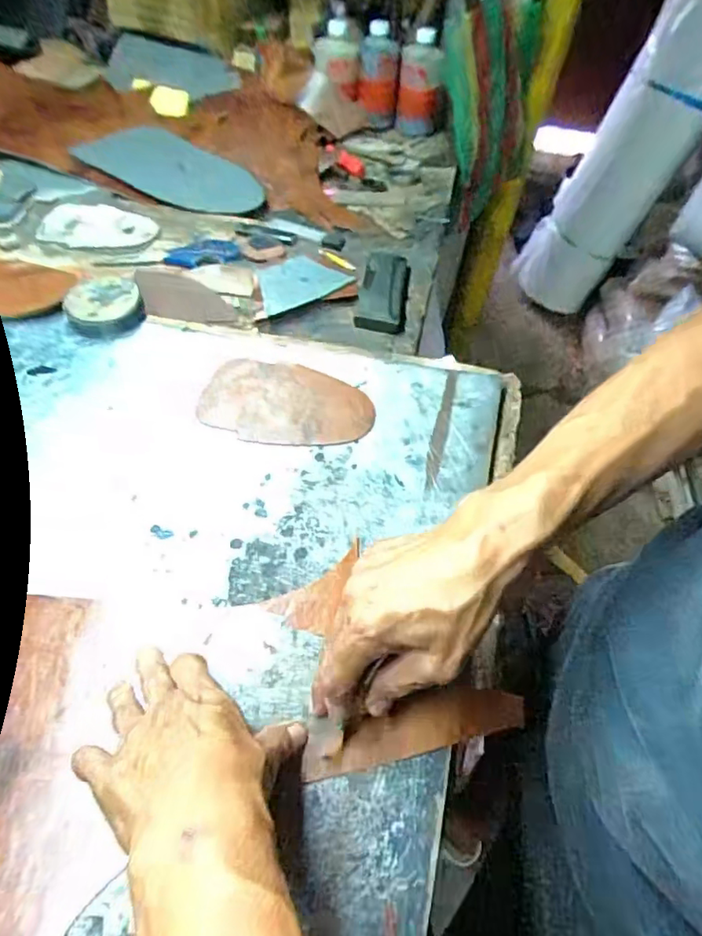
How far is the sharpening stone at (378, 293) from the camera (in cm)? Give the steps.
Edges: (391, 253), (378, 333)
True size: about 10.0 cm
Size in the image = sqrt((391 - 378)^2 + (333 - 253)^2) = 81 px
Focal length: about 570 px
Distance from the camera = focal length * true size / size in the image = 570 * 10.0 / 81 = 70.4 cm
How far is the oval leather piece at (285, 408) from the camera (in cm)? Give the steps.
Edges: (200, 396), (375, 413)
True size: about 16.6 cm
Size in the image = sqrt((375 - 200)^2 + (413 - 396)^2) = 176 px
Distance from the camera = focal length * true size / size in the image = 570 * 16.6 / 176 = 53.8 cm
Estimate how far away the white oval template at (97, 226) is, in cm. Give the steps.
Edges: (38, 226), (160, 231)
True size: about 16.2 cm
Size in the image = sqrt((160 - 38)^2 + (231 - 226)^2) = 122 px
Distance from the camera = focal length * true size / size in the image = 570 * 16.2 / 122 = 75.7 cm
